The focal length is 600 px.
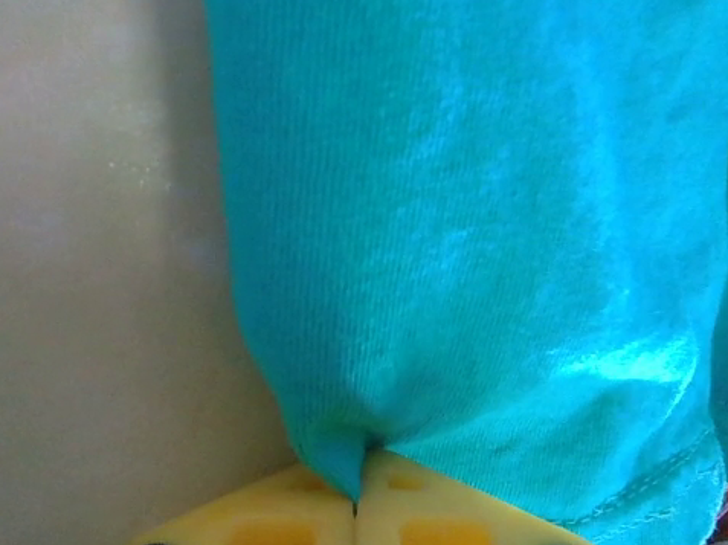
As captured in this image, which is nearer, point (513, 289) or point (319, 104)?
point (319, 104)

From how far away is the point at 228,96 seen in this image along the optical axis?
59mm

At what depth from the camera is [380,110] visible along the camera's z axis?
65 mm

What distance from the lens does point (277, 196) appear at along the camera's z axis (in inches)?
2.52

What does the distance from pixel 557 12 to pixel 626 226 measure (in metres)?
0.047

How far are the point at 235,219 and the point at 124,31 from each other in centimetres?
2.2

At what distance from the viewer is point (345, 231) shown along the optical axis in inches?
2.68

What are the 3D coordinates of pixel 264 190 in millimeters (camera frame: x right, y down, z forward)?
(-11, -9, 63)

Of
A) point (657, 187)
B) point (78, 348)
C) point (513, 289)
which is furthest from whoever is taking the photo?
point (657, 187)

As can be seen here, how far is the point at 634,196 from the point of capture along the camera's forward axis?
4.36 inches

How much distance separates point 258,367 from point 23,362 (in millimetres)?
27

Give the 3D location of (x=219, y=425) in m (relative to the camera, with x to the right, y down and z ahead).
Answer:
(-0.018, 0.019, 0.075)

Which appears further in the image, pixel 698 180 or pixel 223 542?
pixel 698 180

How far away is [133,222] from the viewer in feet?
0.192

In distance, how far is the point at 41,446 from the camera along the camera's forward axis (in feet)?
0.206

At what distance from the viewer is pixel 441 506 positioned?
7.4 cm

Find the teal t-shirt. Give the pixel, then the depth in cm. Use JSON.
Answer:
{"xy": [501, 199], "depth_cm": 8.3}

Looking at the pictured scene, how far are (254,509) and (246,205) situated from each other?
0.037 metres
